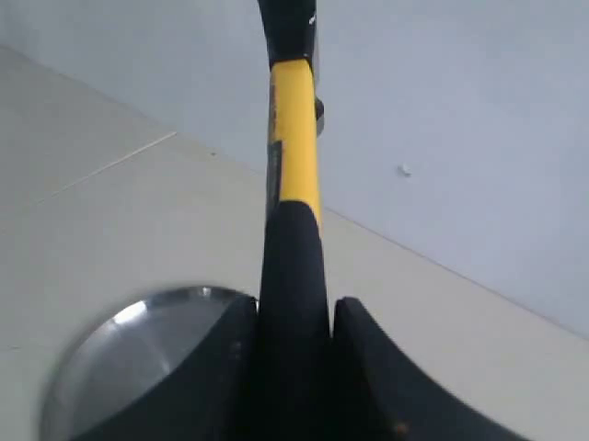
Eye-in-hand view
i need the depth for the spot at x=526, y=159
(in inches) 16.4
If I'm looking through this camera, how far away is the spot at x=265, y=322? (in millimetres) 103
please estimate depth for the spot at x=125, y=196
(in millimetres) 752
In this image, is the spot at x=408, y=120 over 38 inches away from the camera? no
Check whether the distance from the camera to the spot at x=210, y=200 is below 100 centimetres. yes
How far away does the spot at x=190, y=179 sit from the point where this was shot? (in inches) 30.3
